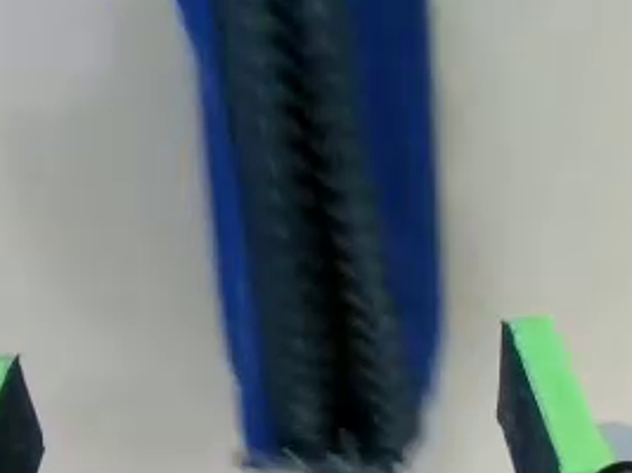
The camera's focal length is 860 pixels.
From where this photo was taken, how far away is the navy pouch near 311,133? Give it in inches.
8.2 inches
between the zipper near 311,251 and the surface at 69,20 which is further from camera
the surface at 69,20
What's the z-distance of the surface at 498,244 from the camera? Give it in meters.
0.321 meters
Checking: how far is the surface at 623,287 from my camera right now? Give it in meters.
0.328 meters
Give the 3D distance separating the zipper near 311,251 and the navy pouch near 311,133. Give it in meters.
0.031 meters
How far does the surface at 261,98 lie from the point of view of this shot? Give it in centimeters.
20.5 centimeters
